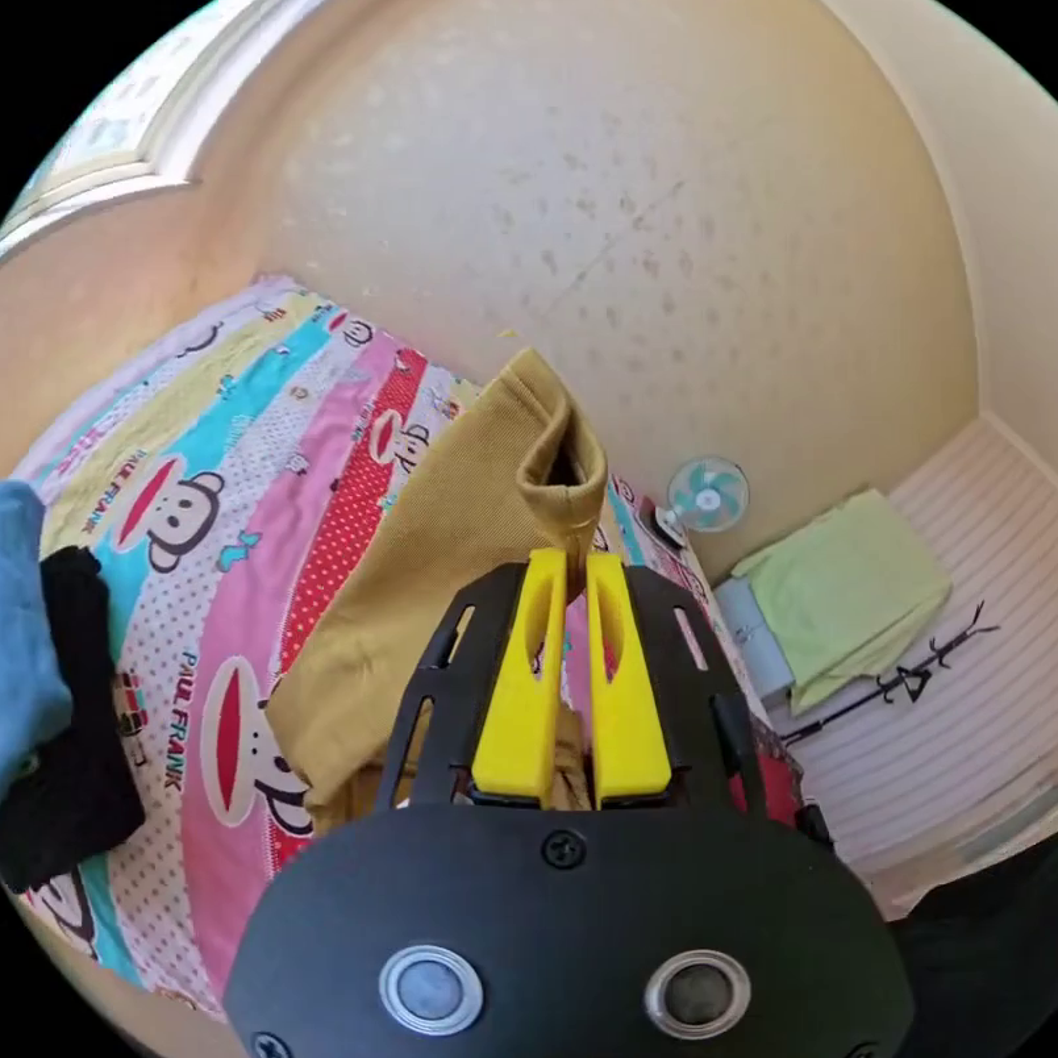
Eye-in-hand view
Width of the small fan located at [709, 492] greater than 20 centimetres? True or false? True
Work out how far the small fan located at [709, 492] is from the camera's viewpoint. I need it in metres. 1.571
